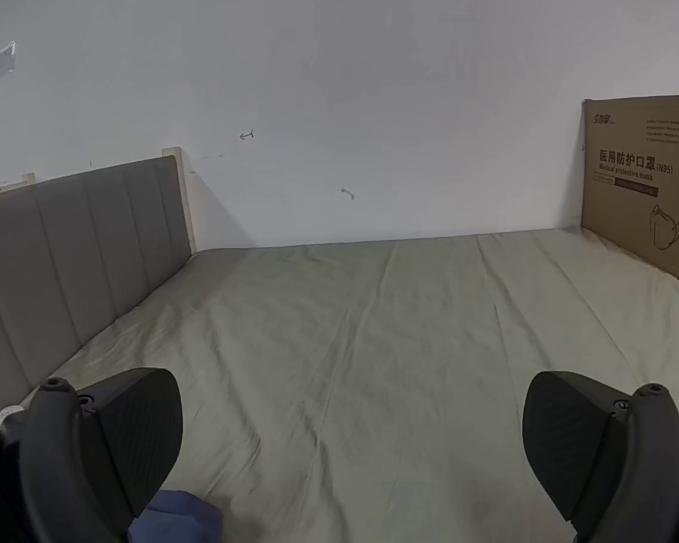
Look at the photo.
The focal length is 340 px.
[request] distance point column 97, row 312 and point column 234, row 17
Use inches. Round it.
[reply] About 40 inches.
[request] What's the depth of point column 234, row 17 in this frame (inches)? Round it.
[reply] 35 inches, roughly.
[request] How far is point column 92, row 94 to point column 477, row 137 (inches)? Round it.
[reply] They're about 59 inches apart.
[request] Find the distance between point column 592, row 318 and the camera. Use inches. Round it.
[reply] It's 22 inches away.
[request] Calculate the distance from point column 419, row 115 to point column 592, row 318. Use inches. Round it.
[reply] I get 32 inches.
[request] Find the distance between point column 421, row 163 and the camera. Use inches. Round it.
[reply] I'd estimate 43 inches.
